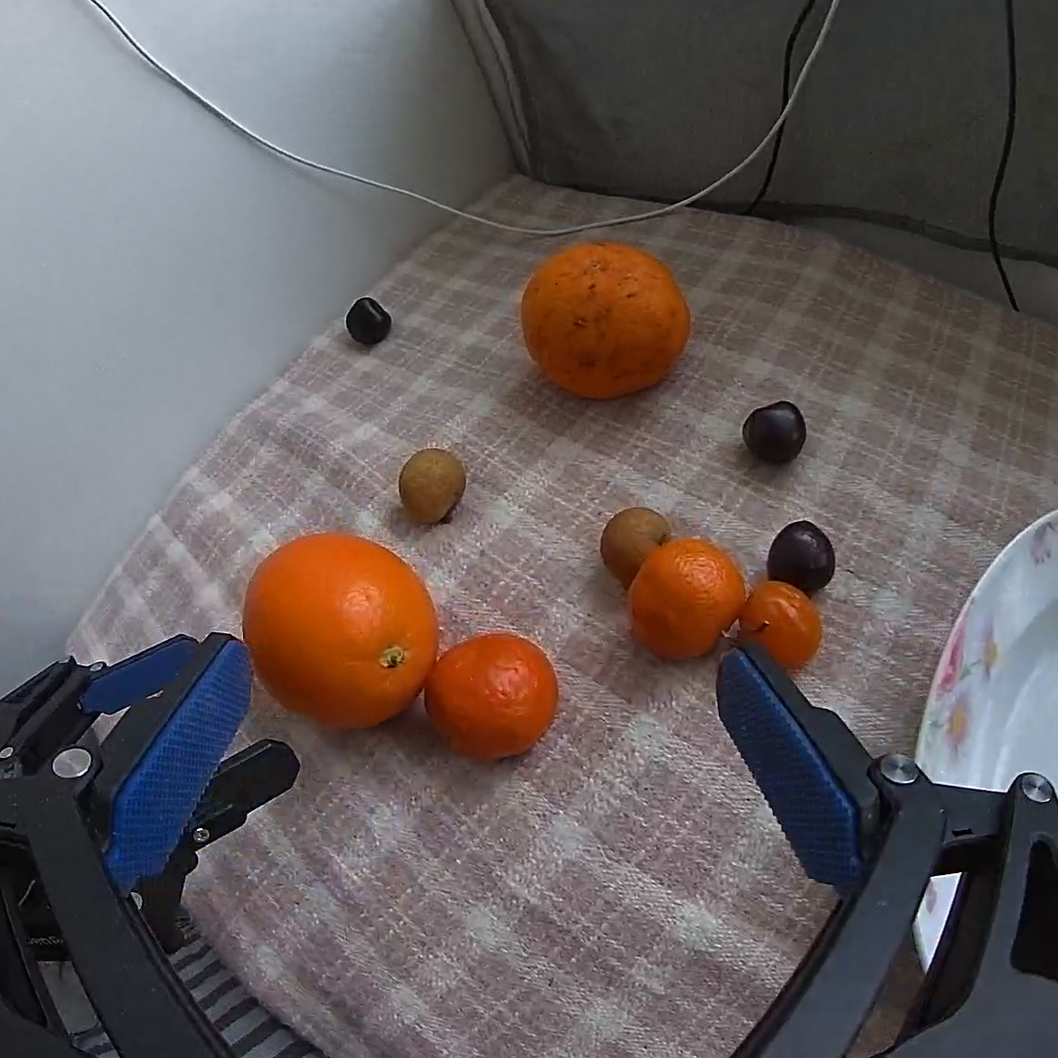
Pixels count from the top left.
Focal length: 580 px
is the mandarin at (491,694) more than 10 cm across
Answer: Nope.
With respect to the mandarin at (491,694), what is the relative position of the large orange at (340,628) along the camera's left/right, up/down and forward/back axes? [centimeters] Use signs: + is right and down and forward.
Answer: -4.2, -1.9, +0.0
